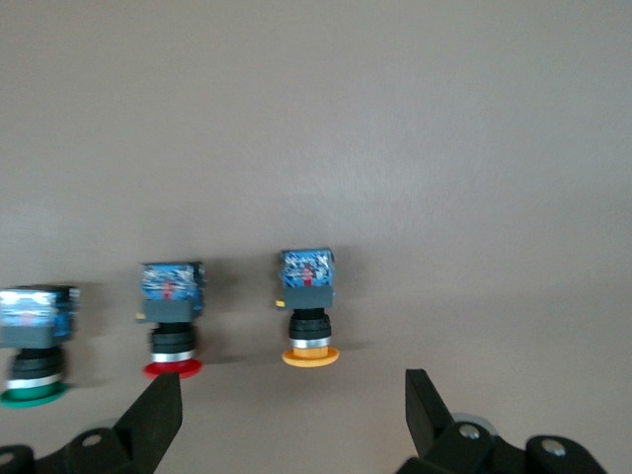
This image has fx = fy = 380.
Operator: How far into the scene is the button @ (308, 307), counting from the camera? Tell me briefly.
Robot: I'd say 259 mm.
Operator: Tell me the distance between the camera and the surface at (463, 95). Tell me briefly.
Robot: I'd say 281 mm.
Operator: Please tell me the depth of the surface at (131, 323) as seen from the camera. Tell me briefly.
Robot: Depth: 288 mm.
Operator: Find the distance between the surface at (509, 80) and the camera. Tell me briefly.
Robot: Its depth is about 281 mm.
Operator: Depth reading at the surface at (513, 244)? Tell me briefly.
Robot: Roughly 288 mm from the viewpoint.
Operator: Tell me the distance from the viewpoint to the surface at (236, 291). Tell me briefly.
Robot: About 288 mm.
